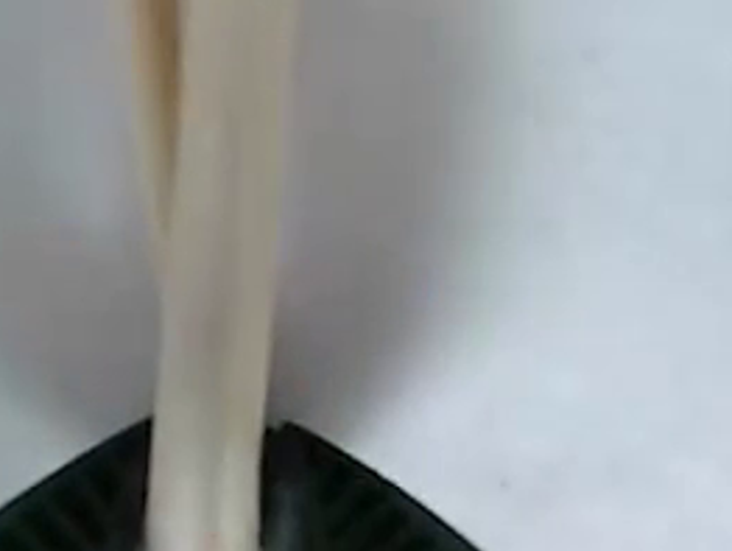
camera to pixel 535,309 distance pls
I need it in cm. 12.4 centimetres
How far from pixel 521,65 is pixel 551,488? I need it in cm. 4.5 centimetres
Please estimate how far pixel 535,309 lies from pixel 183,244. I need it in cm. 3.5 centimetres
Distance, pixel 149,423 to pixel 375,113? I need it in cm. 3.8 centimetres
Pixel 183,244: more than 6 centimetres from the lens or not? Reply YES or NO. YES
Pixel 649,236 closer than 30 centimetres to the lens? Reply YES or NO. YES
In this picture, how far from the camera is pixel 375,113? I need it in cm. 11.6 centimetres
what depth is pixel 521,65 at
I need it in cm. 11.5 centimetres
